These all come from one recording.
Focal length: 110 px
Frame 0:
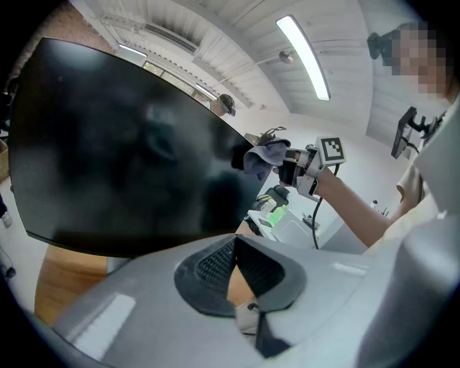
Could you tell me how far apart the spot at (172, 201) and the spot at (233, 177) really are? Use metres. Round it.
0.14 m
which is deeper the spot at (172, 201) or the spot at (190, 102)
The spot at (172, 201)
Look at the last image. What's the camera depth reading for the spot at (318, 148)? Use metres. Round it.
0.20 m
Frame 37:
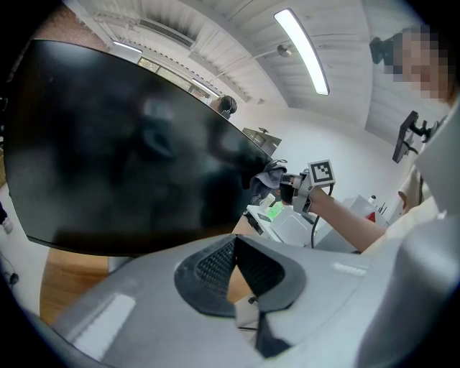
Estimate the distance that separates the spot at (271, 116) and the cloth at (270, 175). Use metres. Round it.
2.79 m
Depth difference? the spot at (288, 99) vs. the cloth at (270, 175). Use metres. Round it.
1.66 m
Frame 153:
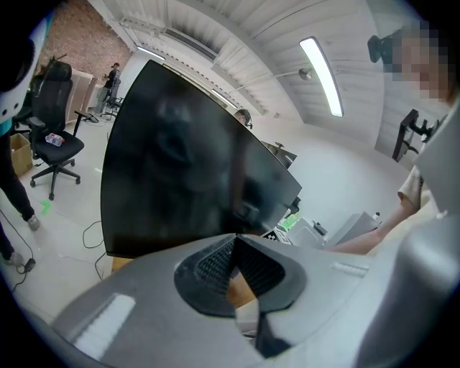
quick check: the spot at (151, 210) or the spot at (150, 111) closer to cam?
The spot at (150, 111)
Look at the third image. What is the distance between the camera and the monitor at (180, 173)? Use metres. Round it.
0.16 m
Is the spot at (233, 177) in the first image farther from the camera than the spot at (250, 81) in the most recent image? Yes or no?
No
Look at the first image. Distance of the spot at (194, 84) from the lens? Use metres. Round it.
3.35 m
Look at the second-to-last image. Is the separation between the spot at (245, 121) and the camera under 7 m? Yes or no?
Yes
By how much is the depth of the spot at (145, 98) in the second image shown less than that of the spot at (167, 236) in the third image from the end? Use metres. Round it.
0.11 m
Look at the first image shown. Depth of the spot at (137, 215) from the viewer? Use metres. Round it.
0.15 m
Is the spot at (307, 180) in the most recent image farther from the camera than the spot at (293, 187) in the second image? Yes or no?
Yes
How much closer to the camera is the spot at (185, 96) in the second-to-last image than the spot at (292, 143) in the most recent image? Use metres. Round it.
2.22 m
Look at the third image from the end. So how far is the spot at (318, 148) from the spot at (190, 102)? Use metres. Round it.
0.27 m
